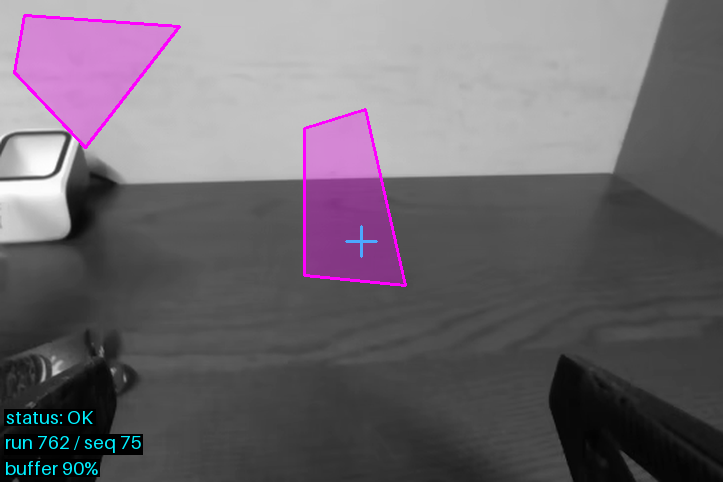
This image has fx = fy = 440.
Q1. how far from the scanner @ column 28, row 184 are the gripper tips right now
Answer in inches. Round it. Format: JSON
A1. {"result_in": 17}

